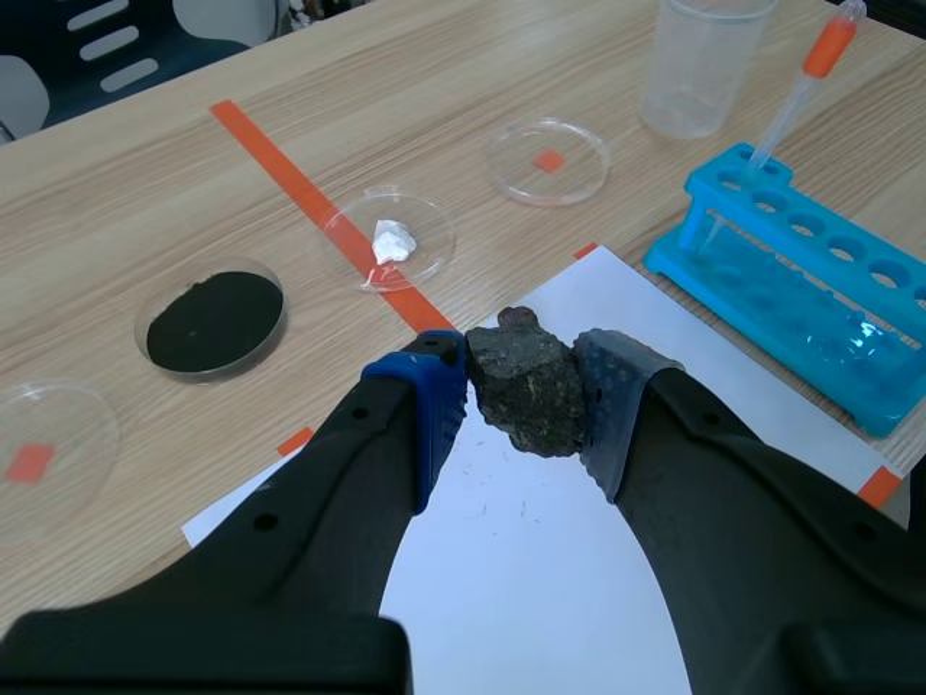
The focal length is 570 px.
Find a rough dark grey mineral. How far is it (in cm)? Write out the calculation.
Location: (525, 380)
Edges: (478, 401), (576, 369)
Apparent size = sqrt((576 - 478)^2 + (401 - 369)^2) = 103 px
Physical size: about 2.5 cm
Distance from the camera = focal length * physical size / apparent size = 570 * 2.5 / 103 = 13.8 cm
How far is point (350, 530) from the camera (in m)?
0.088
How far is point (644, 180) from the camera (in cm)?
40.8
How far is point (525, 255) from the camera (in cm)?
36.8
